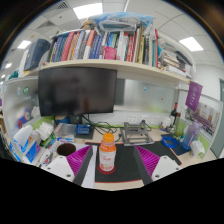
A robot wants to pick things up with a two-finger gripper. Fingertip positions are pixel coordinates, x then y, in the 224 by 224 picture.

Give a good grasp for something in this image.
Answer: [[97, 144], [117, 144]]

